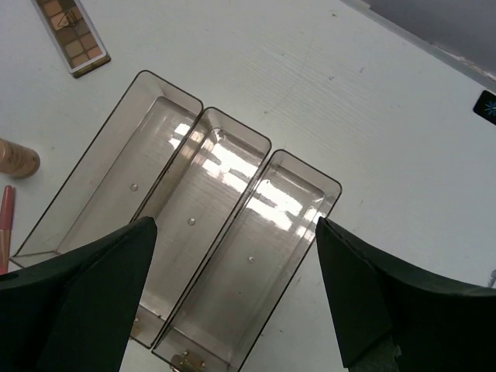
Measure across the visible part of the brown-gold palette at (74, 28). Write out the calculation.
True span ≈ 5.1 cm
Edge pixels: (52, 40), (89, 21)
Span in pixels = √((89 − 52)² + (40 − 21)²) = 42 px
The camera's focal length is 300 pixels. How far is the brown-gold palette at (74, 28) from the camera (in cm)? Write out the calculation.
Depth = focal length × true span / span in pixels = 300 × 5.1 / 42 = 36.4 cm
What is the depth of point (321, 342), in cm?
33.6
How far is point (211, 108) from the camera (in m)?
0.304
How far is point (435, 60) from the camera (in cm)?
38.0
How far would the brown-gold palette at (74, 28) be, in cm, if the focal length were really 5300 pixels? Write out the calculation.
Depth = focal length × true span / span in pixels = 5300 × 5.1 / 42 = 643.6 cm
